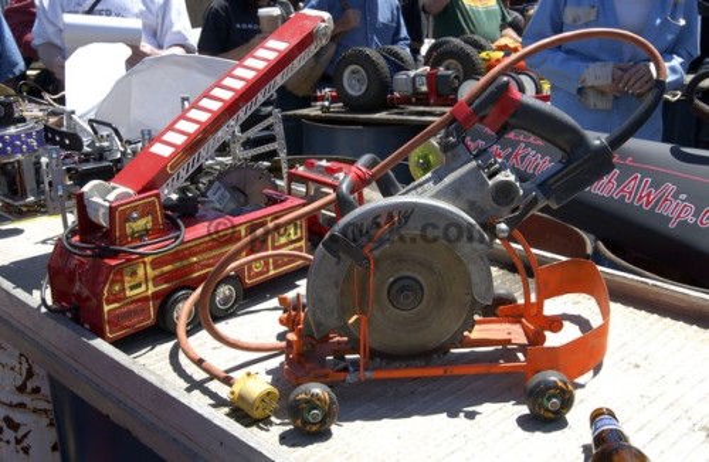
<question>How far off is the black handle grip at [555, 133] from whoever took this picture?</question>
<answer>around 1.21 metres</answer>
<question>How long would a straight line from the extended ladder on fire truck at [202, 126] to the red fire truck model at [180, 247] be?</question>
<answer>around 0.17 metres</answer>
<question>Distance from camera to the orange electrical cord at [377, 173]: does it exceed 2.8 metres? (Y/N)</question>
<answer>N</answer>
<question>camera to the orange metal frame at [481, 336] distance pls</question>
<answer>around 1.28 metres</answer>
